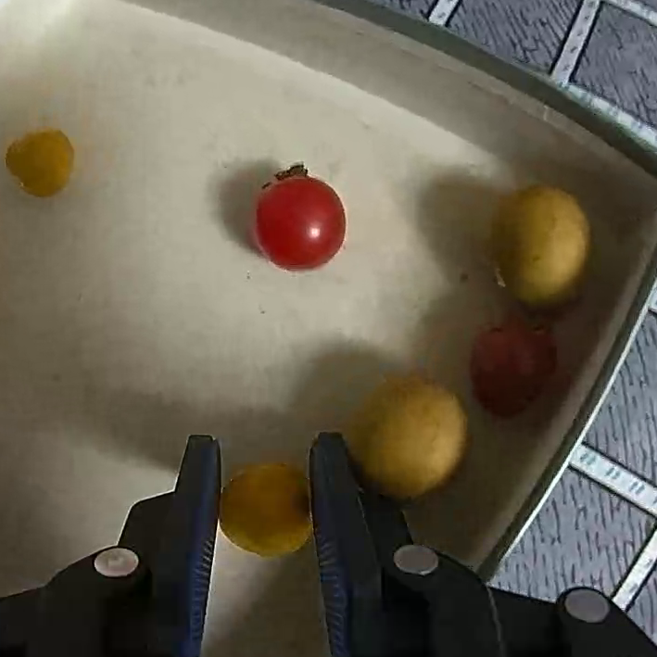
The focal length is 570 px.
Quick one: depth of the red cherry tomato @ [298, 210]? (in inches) 4.8 inches
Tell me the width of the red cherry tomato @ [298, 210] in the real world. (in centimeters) 2.2 centimeters
